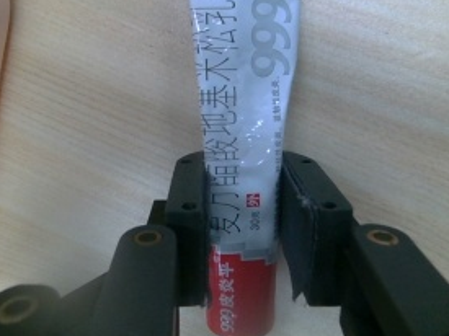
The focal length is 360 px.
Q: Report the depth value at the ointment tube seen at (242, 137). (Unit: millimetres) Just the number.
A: 82
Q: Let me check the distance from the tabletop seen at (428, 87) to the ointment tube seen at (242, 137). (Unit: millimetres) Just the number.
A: 55
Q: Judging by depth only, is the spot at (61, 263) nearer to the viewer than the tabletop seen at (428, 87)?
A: No
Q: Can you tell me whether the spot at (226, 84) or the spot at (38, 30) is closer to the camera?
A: spot at (226, 84)
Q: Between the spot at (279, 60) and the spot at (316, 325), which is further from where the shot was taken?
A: spot at (316, 325)
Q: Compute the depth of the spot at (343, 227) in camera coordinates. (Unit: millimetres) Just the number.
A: 73
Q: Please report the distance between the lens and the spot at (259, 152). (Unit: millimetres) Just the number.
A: 83
